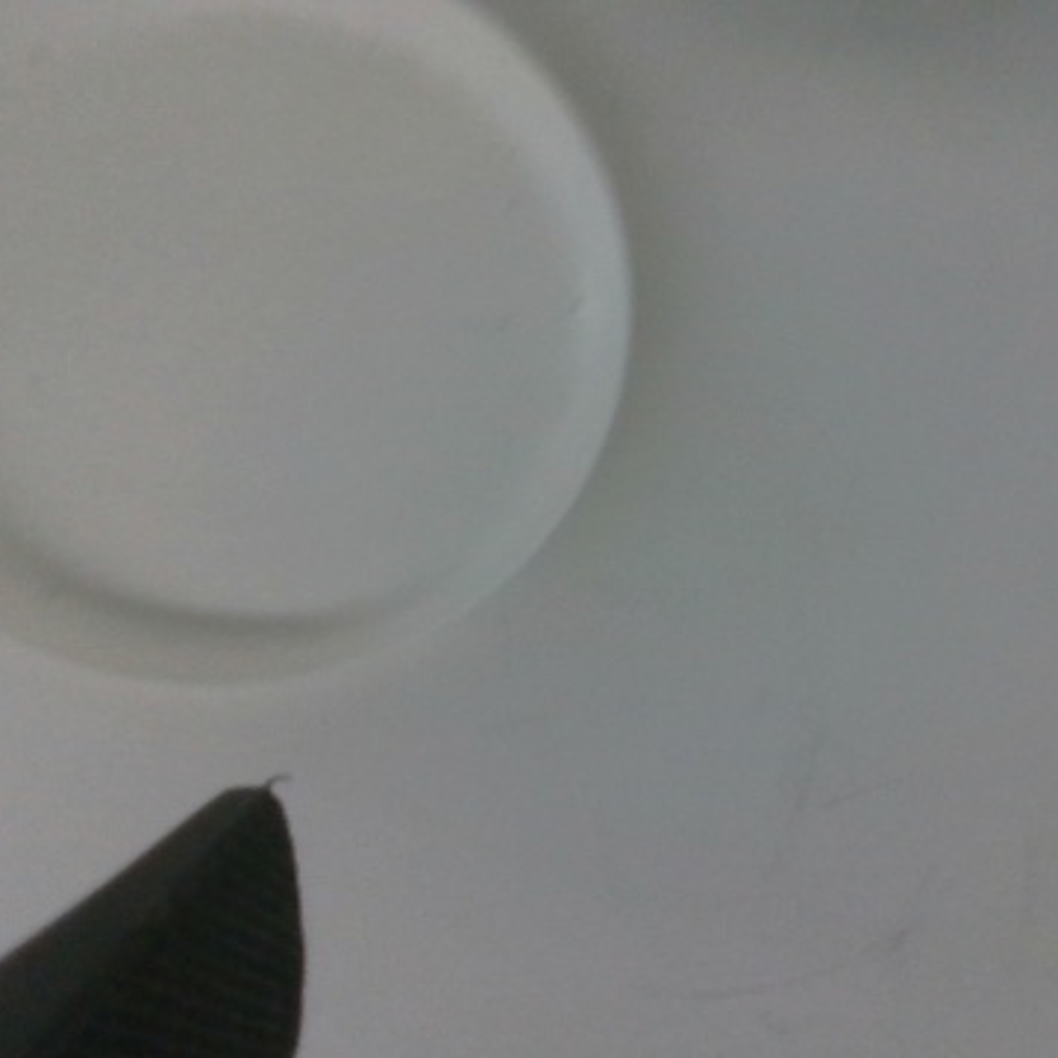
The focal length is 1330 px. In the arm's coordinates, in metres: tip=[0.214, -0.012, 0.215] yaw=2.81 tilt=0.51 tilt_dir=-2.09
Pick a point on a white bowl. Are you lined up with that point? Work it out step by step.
White bowl: at (204, 324)
Where the gripper would land: (607, 758)
Error right in the image ≈ -0.093 m
Error up in the image ≈ 0.109 m
Image right, in the arm's axes = (cos(yaw), sin(yaw)) = (cos(2.81), sin(2.81)) = (-0.946, 0.326)
Image up, in the arm's axes = (-sin(yaw), cos(yaw)) = (-0.326, -0.946)
Move = error right × image right + error up × image up = -0.093 × (-0.946, 0.326) + 0.109 × (-0.326, -0.946) = (0.052, -0.133) m
Goal = tip + move = (0.214, -0.012) + (0.052, -0.133) = (0.266, -0.145) m
Distance to move = √(0.052² + (-0.133)²) = 0.143 m
Lined up (within 0.02 m)? 0.143 ≥ 0.02, so no
